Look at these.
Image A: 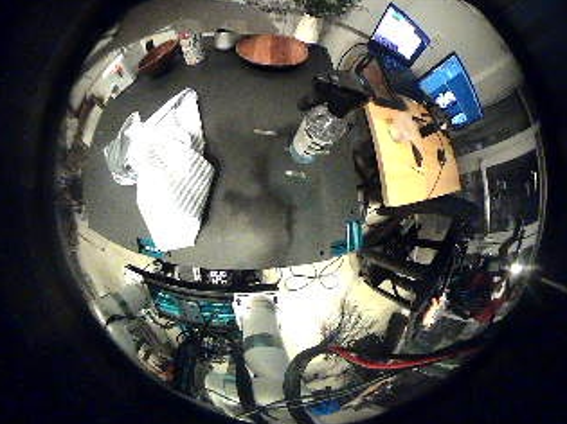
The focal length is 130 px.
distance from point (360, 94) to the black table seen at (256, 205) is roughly 27.5 cm
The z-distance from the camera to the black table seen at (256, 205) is 30.0 cm.
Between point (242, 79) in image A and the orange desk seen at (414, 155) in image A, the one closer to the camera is point (242, 79) in image A.
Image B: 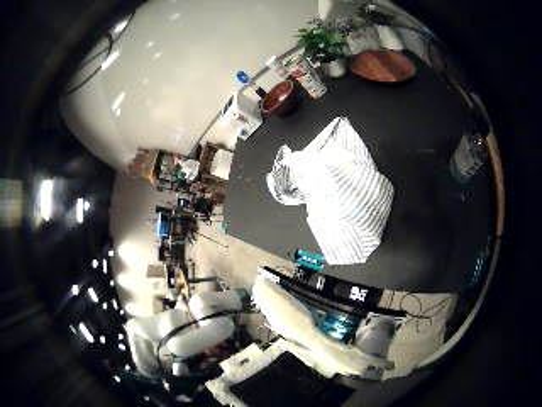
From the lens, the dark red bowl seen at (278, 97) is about 53.2 cm away.
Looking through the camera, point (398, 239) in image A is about 107.0 cm away.
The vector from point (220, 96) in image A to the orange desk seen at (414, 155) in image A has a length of 79.8 cm.
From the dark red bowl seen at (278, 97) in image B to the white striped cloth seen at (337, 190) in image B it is 59.2 cm.
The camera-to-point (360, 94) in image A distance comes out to 9.8 cm.
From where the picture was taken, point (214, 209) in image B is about 304.8 cm away.
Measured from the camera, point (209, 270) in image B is 281.1 cm away.
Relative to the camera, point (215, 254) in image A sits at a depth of 29.1 cm.
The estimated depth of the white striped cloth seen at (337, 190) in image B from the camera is 22.6 cm.
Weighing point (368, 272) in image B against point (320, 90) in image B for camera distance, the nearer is point (368, 272) in image B.
